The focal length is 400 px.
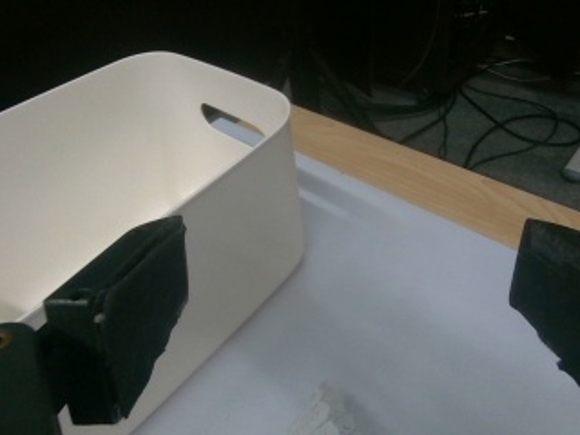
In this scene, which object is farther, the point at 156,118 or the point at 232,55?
the point at 232,55

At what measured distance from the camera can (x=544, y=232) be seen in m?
0.078

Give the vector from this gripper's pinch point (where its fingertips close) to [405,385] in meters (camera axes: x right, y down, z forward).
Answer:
(0.063, 0.106, 0.148)

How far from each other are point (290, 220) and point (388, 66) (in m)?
1.313

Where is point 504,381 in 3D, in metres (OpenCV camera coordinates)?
(0.141, 0.108, 0.251)

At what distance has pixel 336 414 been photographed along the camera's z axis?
0.203m

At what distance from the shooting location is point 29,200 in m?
0.318

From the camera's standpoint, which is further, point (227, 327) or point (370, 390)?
point (227, 327)

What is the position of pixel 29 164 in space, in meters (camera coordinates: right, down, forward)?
(-0.198, -0.041, 0.308)

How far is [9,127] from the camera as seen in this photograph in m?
0.290

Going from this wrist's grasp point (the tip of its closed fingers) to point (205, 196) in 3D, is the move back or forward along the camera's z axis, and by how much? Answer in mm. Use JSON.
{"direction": "forward", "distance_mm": 92}

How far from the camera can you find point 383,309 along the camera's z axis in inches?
11.86

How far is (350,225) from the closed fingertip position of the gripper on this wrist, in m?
0.256

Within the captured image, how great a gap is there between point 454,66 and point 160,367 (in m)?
1.637

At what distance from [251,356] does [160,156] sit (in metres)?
0.209

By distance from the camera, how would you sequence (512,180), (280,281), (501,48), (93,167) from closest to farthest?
(280,281)
(93,167)
(512,180)
(501,48)

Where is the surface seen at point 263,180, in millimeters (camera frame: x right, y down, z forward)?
(-15, -22, 236)

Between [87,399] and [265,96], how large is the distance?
0.232 m

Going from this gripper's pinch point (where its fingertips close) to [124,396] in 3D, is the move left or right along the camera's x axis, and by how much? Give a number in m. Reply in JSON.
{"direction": "left", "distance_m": 0.042}

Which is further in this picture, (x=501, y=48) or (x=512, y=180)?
(x=501, y=48)

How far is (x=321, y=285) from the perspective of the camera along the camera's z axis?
324 millimetres

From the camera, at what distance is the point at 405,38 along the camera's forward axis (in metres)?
1.315

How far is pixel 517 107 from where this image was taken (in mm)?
1503

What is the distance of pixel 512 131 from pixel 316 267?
4.557 ft

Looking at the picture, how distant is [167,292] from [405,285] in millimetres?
262

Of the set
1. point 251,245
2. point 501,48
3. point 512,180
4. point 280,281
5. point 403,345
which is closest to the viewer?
point 251,245

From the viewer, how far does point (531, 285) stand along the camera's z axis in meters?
0.082
